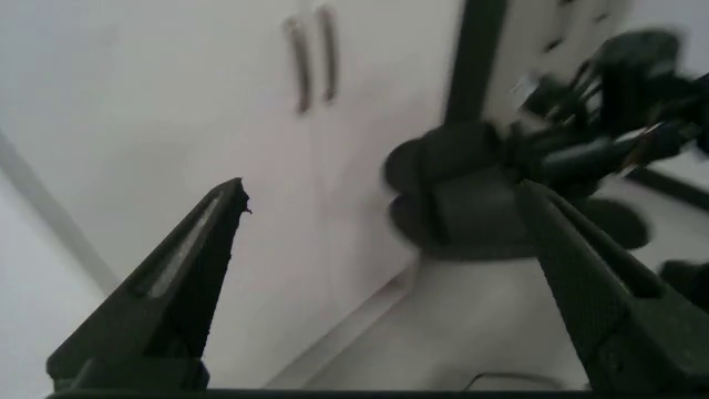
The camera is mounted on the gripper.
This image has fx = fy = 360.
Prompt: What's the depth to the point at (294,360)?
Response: It's 51.3 cm away.

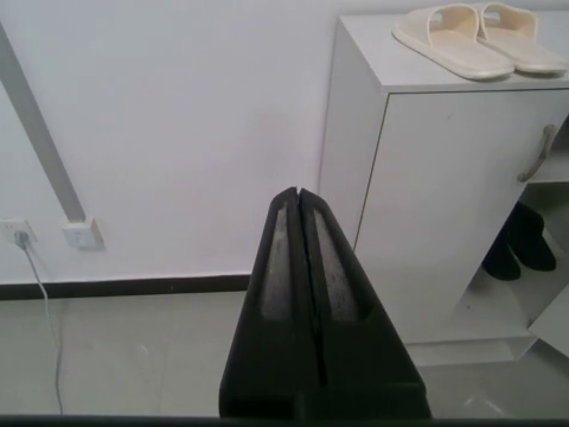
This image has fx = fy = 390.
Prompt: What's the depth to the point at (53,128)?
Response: It's 63.3 cm away.

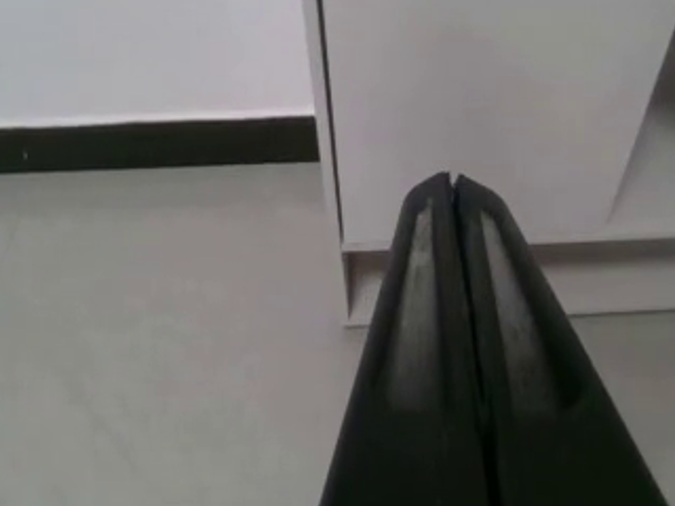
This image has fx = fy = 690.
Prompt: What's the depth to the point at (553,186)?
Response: It's 49.1 cm away.

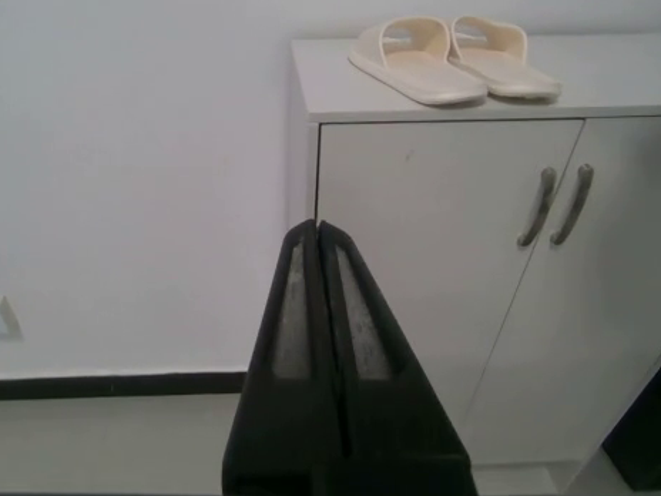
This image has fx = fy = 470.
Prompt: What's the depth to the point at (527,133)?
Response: It's 40.0 cm away.

